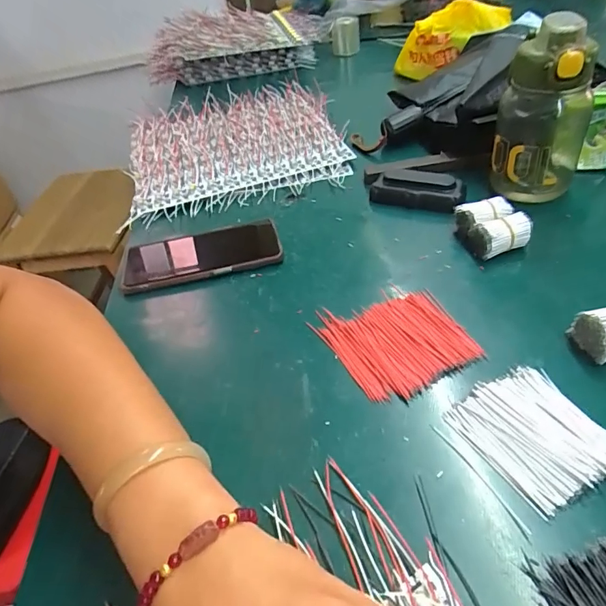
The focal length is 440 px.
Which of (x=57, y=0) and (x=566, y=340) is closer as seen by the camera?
(x=566, y=340)

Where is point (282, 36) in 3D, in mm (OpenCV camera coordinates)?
(-40, -524, 841)

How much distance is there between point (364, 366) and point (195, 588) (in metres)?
0.190

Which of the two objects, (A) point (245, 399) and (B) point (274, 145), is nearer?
(A) point (245, 399)

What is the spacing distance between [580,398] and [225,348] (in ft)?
0.909

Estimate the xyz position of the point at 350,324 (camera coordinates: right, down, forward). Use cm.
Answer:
(4.2, 1.8, 37.4)

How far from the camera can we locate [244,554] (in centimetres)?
20.2

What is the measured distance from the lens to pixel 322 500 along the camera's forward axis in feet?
0.907

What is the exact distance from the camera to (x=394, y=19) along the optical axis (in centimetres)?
94.2

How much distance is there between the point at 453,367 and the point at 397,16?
91.6 cm

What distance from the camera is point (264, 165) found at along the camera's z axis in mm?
586

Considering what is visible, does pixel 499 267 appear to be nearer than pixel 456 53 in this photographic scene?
Yes

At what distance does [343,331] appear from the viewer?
0.369 m

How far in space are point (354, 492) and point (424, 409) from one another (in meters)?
0.079

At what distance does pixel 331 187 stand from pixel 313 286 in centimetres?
18.3

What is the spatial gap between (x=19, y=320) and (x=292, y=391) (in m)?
0.189

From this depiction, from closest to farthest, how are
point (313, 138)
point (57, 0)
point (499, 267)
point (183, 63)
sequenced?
1. point (499, 267)
2. point (313, 138)
3. point (183, 63)
4. point (57, 0)

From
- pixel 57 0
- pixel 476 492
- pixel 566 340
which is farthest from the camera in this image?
pixel 57 0

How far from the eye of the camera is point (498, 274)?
400 mm

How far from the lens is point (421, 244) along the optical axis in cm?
44.2

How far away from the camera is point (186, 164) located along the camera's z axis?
594 mm

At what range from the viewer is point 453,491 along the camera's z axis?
0.270m

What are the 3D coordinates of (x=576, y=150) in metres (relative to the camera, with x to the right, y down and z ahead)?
(0.298, -0.166, 0.454)
